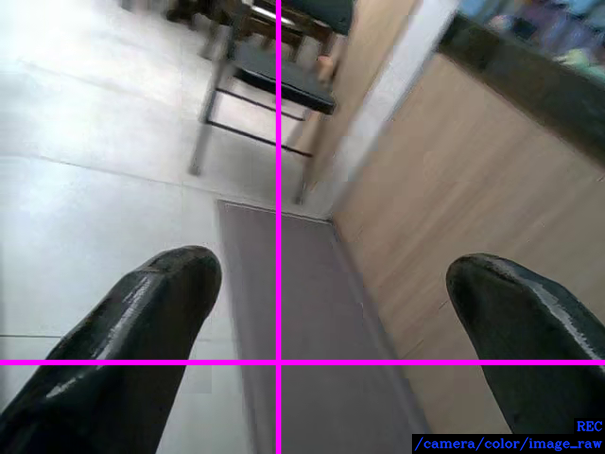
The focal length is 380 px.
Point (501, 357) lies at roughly 8.2 cm from the camera.
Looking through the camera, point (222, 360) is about 86.5 cm away.
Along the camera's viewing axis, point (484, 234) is 91.8 cm out.
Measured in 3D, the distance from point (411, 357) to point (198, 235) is 68.6 cm.
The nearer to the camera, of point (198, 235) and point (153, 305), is point (153, 305).
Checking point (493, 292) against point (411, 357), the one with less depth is point (493, 292).
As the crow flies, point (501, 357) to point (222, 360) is 86.2 cm.
